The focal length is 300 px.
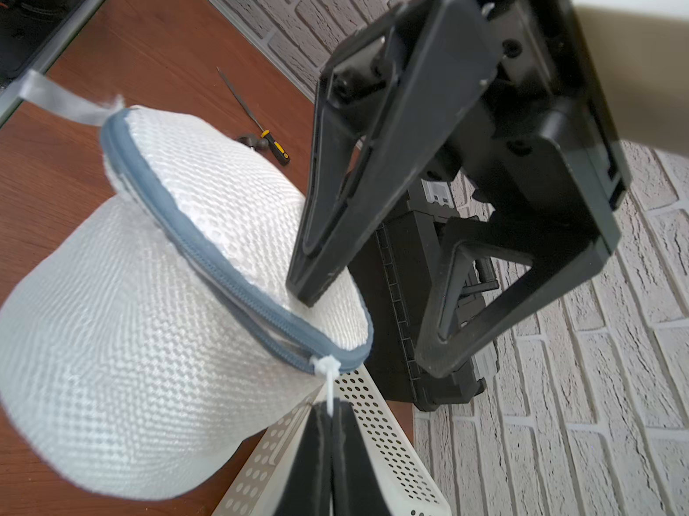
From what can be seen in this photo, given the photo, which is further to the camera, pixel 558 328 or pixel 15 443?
pixel 558 328

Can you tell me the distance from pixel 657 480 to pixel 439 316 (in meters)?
0.55

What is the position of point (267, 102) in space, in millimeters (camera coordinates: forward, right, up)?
(519, -139, 260)

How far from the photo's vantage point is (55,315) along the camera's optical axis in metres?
0.09

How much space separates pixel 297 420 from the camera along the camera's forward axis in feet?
1.15

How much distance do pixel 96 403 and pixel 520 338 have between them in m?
0.67

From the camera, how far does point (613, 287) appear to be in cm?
53.5

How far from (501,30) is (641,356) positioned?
0.61 metres

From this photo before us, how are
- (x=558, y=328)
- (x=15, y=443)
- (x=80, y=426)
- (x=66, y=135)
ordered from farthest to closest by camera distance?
(x=558, y=328), (x=66, y=135), (x=15, y=443), (x=80, y=426)

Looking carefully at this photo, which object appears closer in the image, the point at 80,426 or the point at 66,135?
the point at 80,426

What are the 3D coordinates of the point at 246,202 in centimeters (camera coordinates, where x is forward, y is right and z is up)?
(9.9, -3.4, 1.8)

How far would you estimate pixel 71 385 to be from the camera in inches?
3.43

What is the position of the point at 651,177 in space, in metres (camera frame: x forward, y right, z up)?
(0.558, 0.557, 0.137)

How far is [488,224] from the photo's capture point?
0.14 meters

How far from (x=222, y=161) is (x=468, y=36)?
0.276 ft

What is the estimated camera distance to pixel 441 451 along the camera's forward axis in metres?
0.61

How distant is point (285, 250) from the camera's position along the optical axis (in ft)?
0.34

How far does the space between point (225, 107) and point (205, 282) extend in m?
0.45

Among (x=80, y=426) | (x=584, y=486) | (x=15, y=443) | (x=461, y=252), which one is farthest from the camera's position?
(x=584, y=486)

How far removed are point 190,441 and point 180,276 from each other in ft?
0.18

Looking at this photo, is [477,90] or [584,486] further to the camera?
[584,486]

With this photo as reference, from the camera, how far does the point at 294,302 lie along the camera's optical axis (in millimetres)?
97

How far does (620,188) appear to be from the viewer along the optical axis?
116mm
